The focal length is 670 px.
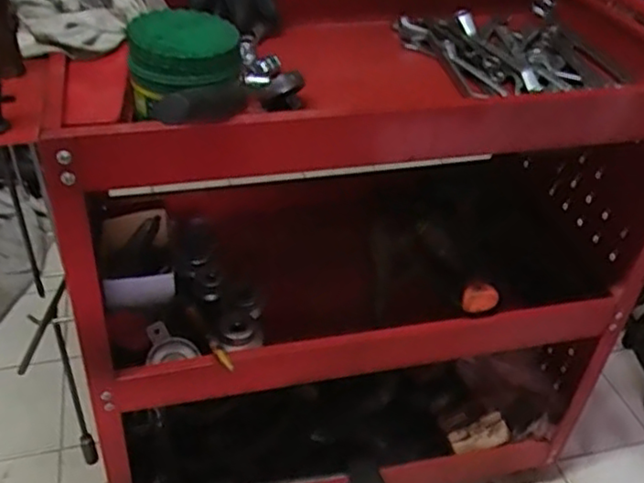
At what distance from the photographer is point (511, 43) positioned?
0.88 metres

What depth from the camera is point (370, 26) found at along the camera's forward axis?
893 mm

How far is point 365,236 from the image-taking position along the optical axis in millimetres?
1045

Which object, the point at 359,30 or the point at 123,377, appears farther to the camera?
the point at 359,30

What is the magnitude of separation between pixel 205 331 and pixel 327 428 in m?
0.34

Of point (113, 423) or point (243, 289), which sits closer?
point (113, 423)

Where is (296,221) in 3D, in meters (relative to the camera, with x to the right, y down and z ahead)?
(-0.038, -0.030, 1.025)

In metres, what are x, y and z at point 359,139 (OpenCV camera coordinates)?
(0.035, -0.094, 0.622)

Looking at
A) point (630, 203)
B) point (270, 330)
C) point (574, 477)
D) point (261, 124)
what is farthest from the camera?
point (574, 477)

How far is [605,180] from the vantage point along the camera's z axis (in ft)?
3.02

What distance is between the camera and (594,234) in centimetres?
94.9

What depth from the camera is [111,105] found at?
2.195 feet

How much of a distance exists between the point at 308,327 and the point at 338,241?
0.23m

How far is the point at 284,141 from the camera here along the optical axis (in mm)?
584

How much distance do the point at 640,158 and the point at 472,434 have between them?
1.548 feet

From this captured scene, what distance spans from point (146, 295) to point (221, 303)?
0.10 meters

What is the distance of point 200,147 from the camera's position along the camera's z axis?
1.832ft

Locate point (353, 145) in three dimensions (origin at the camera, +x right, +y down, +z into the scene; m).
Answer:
(0.029, -0.088, 0.622)

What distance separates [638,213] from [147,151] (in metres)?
0.64

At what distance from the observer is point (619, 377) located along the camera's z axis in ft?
4.43

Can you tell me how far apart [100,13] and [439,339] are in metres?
0.53

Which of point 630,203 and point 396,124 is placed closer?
point 396,124

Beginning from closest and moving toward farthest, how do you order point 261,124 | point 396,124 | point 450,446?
point 261,124
point 396,124
point 450,446
